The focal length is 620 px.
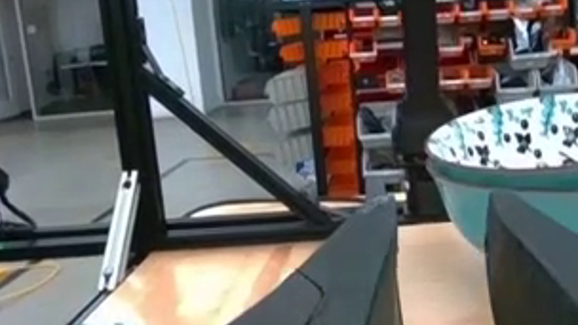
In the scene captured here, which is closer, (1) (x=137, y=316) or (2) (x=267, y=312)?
(2) (x=267, y=312)

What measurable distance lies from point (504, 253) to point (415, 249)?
0.832ft

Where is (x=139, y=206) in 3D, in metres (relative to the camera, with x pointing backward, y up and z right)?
(-0.845, -0.055, -0.191)

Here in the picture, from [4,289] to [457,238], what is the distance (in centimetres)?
347.3

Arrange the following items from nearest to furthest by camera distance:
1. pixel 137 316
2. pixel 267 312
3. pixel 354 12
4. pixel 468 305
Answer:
pixel 267 312
pixel 468 305
pixel 137 316
pixel 354 12

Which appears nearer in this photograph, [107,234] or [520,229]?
[520,229]

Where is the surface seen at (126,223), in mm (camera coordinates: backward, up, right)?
(-811, -74, -199)

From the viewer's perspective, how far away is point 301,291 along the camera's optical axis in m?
0.070

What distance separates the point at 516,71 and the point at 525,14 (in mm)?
239

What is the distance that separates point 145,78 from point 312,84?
218.3 centimetres

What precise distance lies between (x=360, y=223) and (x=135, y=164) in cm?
77.0

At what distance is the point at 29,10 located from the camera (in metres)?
5.372

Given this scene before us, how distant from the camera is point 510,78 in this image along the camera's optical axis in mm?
2447

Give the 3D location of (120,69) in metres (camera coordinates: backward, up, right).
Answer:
(-0.805, 0.119, -0.209)

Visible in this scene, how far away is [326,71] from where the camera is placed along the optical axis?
2.926 m

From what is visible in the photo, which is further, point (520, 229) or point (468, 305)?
point (468, 305)

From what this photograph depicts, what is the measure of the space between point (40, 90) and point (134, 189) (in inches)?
197.31

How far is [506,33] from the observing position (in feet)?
8.004

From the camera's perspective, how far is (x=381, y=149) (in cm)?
273.7

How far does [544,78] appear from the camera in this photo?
2.394m

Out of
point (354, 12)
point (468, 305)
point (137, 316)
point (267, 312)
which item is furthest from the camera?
point (354, 12)

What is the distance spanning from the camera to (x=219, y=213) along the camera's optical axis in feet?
3.015

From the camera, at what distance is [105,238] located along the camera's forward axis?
87.6 centimetres
